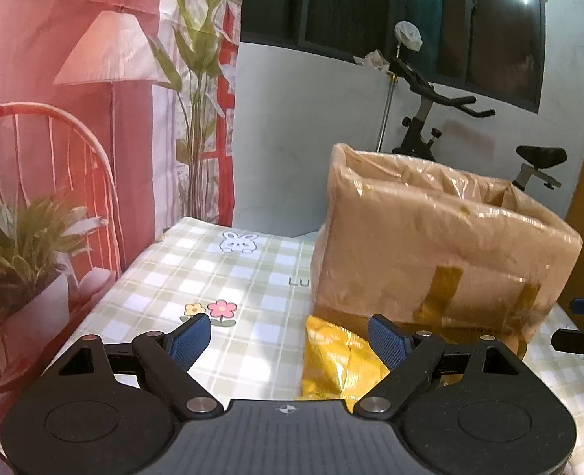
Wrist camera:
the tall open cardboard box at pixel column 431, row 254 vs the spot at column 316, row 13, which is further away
spot at column 316, row 13
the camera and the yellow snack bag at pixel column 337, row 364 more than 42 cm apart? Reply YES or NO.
NO
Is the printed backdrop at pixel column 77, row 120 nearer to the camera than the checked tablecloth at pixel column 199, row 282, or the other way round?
printed backdrop
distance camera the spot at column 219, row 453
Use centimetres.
4.3
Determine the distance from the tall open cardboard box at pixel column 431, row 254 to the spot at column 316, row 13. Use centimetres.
154.2
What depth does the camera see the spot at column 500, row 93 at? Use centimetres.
111.6
